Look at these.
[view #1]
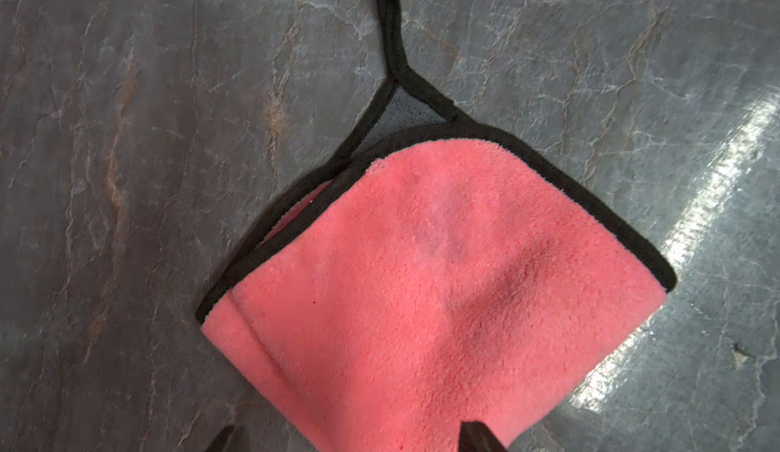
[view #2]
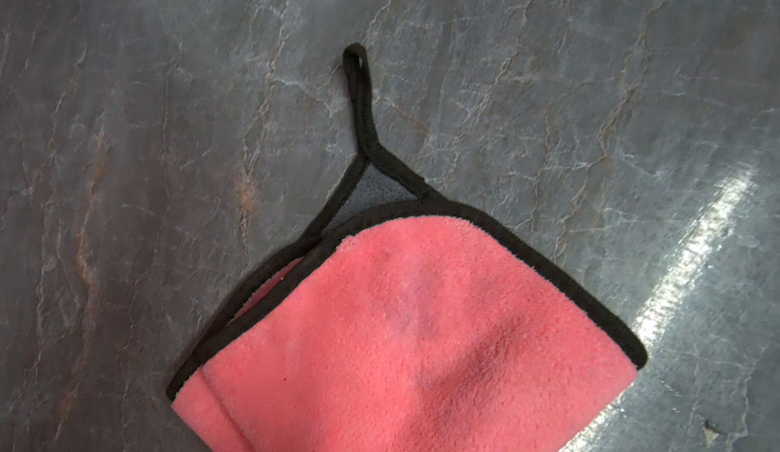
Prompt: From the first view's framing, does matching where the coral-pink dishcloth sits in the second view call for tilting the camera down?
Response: No.

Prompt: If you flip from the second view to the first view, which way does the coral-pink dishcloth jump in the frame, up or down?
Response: Up.

